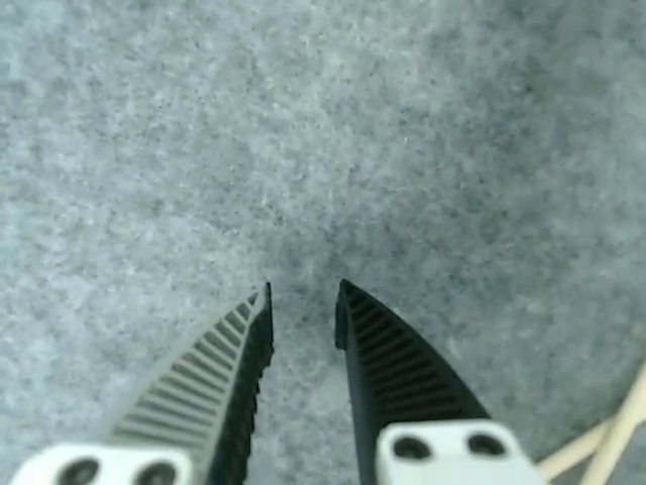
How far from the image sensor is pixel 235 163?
4.86 inches

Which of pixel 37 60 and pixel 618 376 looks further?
pixel 618 376

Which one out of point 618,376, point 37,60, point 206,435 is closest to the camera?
point 206,435

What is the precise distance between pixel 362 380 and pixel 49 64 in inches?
4.27

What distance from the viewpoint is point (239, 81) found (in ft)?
0.389

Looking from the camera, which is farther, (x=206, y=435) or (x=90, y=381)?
(x=90, y=381)

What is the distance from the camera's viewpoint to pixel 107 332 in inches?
5.21

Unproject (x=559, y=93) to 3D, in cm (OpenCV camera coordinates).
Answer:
(6.5, -4.1, 12.4)

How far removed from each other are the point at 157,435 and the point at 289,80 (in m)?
0.088

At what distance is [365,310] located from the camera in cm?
11.5

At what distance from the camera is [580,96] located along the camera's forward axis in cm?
12.5

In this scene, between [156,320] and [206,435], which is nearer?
[206,435]

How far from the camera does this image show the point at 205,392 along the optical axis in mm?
89

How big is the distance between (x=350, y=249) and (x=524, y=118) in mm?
59

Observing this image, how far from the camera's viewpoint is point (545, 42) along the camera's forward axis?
4.77 inches

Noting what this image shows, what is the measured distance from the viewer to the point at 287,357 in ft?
0.450

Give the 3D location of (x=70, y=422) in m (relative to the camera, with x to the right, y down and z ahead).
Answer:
(-0.076, 0.054, 0.138)

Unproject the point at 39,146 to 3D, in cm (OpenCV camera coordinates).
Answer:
(-7.4, -2.6, 12.0)

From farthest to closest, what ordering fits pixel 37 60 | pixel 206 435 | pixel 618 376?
1. pixel 618 376
2. pixel 37 60
3. pixel 206 435

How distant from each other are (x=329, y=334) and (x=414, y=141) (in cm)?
6.1

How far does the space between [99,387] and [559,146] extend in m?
0.150

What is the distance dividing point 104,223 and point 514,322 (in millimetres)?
122

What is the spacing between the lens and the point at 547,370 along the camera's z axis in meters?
0.143
